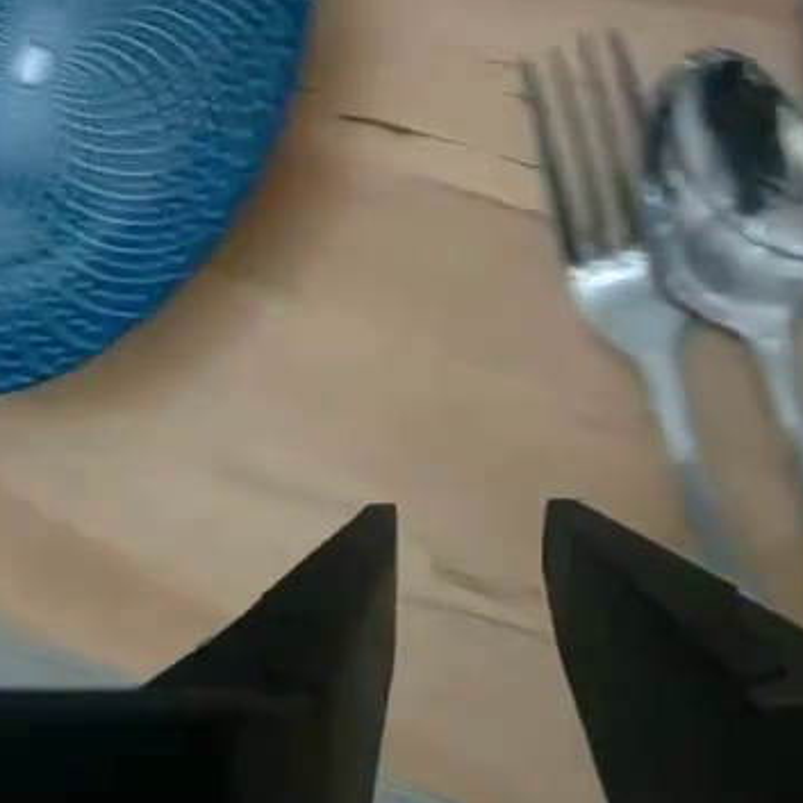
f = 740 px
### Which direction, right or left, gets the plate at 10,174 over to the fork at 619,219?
Right

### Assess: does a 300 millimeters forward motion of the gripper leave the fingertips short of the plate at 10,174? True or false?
False

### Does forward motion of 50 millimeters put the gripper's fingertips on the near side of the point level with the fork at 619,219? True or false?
True

